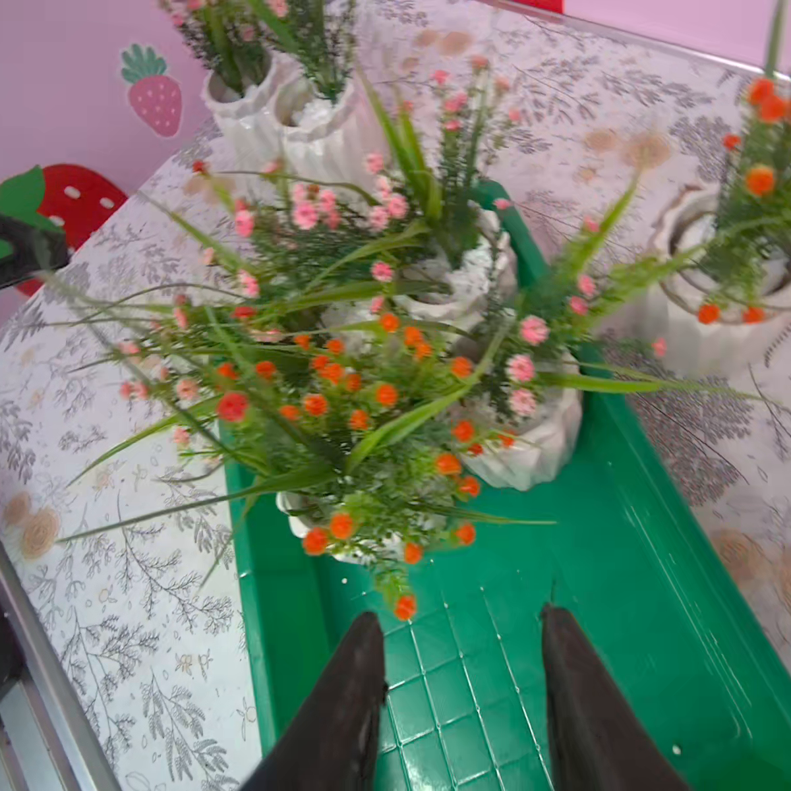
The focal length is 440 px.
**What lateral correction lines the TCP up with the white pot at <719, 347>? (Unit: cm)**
15.4 cm to the right or so.

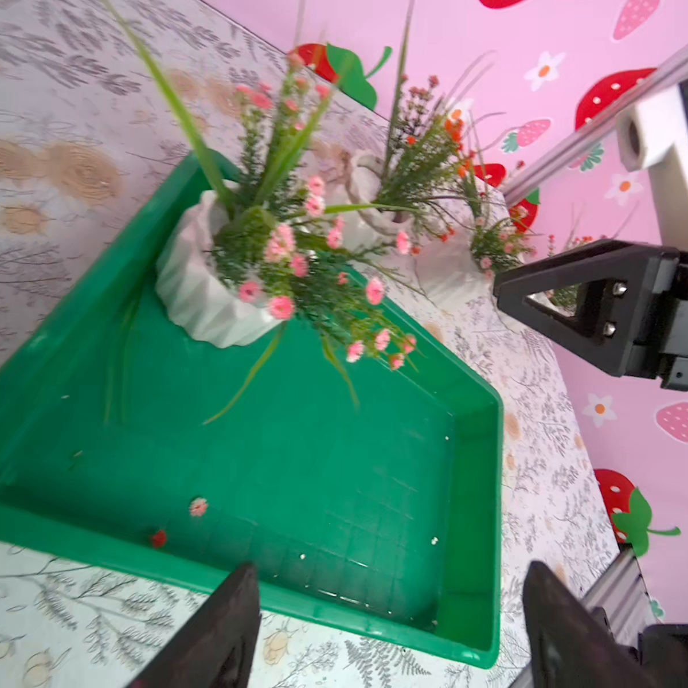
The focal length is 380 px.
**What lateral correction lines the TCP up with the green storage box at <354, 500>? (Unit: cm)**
3.6 cm to the left or so.

